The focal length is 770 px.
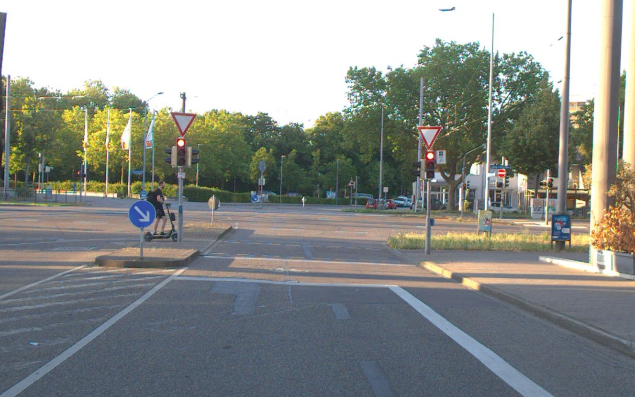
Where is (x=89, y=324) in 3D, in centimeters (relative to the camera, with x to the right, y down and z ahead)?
(-280, 148, 949)

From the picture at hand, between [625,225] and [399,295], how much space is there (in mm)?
6349

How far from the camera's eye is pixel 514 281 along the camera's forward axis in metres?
15.0

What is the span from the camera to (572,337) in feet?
30.4

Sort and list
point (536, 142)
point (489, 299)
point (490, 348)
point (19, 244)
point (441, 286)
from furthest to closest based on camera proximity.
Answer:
point (536, 142) > point (19, 244) > point (441, 286) > point (489, 299) > point (490, 348)

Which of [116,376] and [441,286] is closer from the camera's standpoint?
[116,376]

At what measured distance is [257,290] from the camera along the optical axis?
1324cm

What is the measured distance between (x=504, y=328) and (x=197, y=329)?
3903 mm

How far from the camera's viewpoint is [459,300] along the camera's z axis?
13.0m

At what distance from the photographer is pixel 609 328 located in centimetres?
960

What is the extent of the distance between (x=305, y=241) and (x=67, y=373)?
21272 millimetres

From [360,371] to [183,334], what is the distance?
2.54m

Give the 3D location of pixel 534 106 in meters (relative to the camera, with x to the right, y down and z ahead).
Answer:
(19.92, -8.08, 71.21)

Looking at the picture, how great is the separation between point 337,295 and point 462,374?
5926mm

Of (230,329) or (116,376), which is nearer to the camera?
(116,376)

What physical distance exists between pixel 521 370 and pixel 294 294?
622 centimetres

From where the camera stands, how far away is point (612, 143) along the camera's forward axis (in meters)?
19.7

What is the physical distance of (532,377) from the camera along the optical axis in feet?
23.3

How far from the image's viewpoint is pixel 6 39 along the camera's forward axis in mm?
80008

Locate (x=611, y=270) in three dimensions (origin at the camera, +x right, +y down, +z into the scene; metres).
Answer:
(6.56, 1.53, 17.21)

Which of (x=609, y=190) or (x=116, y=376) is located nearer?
(x=116, y=376)

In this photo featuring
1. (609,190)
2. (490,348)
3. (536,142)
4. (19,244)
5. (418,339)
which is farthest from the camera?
(536,142)

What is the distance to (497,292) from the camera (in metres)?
13.7
